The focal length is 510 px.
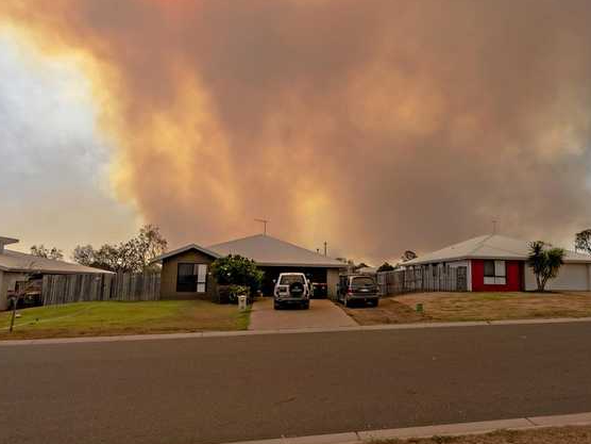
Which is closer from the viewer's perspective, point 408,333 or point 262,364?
point 262,364

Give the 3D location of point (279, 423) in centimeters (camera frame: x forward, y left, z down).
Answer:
(700, 16, 270)

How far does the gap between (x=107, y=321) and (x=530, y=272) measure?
31.0 meters

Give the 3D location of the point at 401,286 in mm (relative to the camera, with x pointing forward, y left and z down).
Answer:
(45141, -9736, 5897)

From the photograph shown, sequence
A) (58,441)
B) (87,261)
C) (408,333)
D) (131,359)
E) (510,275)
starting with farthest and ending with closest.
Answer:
(87,261) → (510,275) → (408,333) → (131,359) → (58,441)

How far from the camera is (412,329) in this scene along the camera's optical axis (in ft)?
58.3

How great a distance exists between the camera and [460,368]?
10.1 m

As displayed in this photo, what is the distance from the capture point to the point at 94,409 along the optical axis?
809 cm

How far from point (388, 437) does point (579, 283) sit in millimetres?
40907

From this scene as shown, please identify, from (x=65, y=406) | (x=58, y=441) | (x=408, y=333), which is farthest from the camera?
(x=408, y=333)

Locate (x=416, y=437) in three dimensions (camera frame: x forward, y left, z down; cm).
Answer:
(593, -145, 252)

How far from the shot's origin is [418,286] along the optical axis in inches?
1766

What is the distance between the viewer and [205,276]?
117 feet

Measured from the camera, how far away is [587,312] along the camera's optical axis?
2183 centimetres

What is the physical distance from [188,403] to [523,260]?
3570 centimetres

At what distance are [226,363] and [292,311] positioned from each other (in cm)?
1453

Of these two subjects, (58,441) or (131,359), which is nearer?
(58,441)

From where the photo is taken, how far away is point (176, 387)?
31.0ft

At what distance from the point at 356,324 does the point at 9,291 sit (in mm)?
21793

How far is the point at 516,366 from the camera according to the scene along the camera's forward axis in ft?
33.2

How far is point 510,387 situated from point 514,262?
108 feet

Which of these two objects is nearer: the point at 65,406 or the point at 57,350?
the point at 65,406

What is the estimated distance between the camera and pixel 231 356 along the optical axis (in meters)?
12.8
